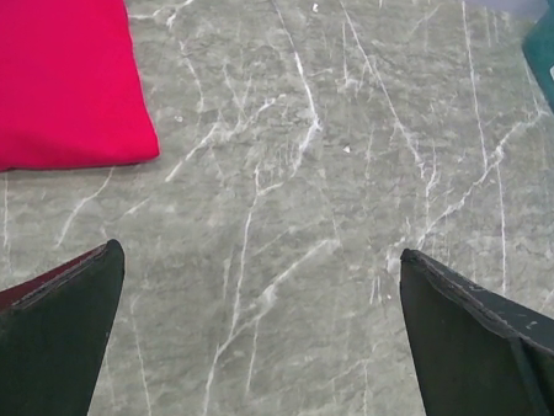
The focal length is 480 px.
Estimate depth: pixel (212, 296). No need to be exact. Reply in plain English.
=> It's 388 mm away.
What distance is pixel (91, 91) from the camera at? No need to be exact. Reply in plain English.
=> It's 408 mm away.
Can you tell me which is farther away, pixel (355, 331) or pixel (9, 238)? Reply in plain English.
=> That would be pixel (355, 331).
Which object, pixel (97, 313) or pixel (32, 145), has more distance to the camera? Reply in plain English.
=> pixel (32, 145)
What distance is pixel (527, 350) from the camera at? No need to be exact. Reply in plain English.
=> The depth is 75 mm.
